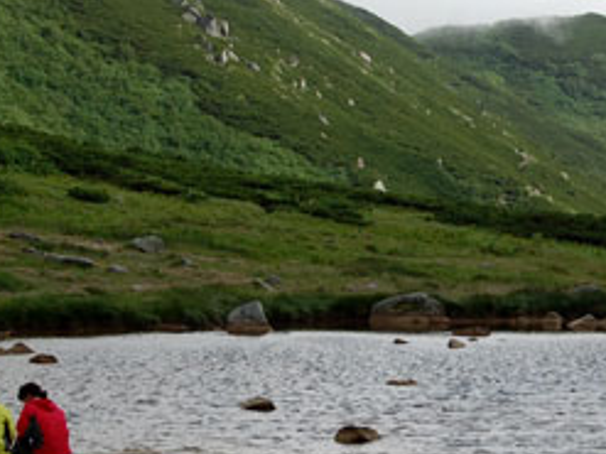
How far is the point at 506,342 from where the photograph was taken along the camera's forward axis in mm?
62967

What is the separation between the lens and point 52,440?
2321 cm

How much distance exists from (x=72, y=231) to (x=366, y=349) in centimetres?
2812

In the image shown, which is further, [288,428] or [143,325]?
[143,325]

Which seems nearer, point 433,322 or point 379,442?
point 379,442

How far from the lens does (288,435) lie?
31613 millimetres

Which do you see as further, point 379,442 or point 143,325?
point 143,325

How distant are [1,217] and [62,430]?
55.6 metres

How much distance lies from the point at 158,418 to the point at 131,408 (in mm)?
1894

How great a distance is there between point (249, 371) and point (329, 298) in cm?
2551

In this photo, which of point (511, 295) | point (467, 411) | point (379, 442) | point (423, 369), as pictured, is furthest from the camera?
point (511, 295)

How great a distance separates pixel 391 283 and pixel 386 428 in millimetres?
46424

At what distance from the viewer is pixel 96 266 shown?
69.2 m

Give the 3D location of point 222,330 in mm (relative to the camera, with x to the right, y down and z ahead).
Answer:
(-4184, 5417, 63522)

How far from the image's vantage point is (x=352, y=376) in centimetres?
4530

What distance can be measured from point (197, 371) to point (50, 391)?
7.35 metres

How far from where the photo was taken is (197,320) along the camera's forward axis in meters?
63.4

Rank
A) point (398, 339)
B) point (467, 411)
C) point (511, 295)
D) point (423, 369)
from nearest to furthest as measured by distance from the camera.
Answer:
point (467, 411) → point (423, 369) → point (398, 339) → point (511, 295)

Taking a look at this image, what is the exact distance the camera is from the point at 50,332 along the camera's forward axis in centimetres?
5723

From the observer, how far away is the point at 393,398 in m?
39.3

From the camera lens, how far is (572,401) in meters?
39.1

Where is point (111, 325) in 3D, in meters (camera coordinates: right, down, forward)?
(-9.22, 4.77, 59.32)

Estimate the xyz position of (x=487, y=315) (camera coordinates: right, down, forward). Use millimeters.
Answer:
(11614, 5591, 74658)
